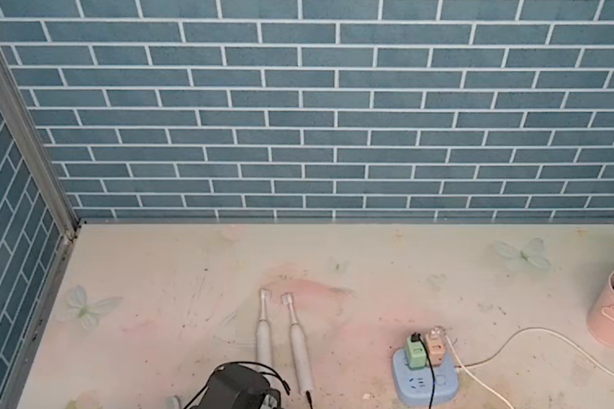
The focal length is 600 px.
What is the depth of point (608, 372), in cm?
101.6
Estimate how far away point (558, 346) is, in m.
1.05
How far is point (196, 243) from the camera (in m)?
1.21
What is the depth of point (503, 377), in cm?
100.9
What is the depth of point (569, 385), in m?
1.00
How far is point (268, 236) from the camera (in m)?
1.23
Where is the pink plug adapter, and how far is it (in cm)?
(436, 337), 96.1 cm
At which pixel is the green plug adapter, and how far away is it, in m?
(416, 358), 0.949 m
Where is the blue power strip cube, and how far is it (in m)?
(413, 385), 0.966 m
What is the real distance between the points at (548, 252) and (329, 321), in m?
0.47
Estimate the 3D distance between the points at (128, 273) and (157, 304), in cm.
10.8
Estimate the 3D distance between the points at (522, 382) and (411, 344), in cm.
20.9
